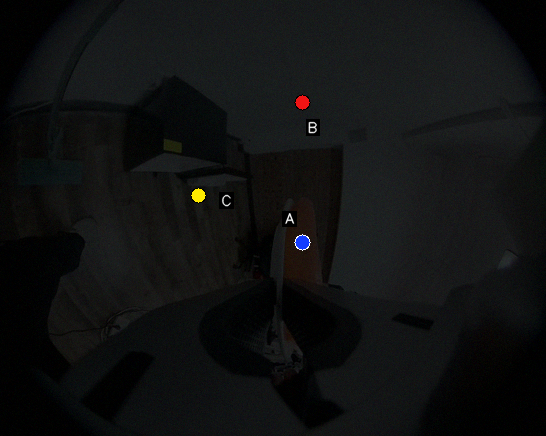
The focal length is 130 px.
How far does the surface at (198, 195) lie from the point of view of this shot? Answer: 108.0 centimetres
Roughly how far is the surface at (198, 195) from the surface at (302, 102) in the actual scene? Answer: 114.5 centimetres
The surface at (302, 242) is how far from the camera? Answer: 12.2 centimetres
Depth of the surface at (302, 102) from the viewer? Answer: 72.3 centimetres
